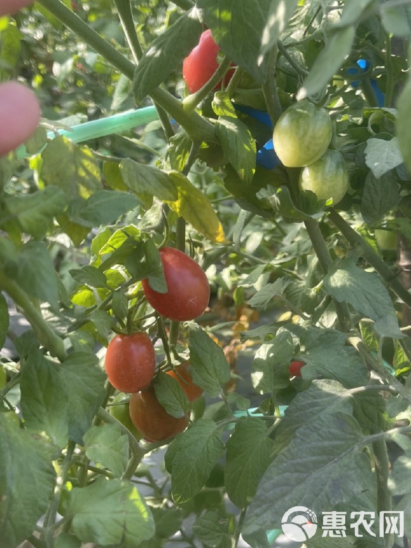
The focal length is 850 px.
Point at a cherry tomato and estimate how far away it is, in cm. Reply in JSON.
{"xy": [179, 287], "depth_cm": 46.7}
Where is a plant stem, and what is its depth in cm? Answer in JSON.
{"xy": [325, 265], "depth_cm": 50.6}
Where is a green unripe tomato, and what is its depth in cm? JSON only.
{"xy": [302, 134], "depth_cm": 44.0}
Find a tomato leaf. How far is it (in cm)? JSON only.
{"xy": [313, 459], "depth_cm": 39.1}
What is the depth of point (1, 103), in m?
0.335
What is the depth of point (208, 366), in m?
0.483
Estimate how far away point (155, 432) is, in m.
0.521
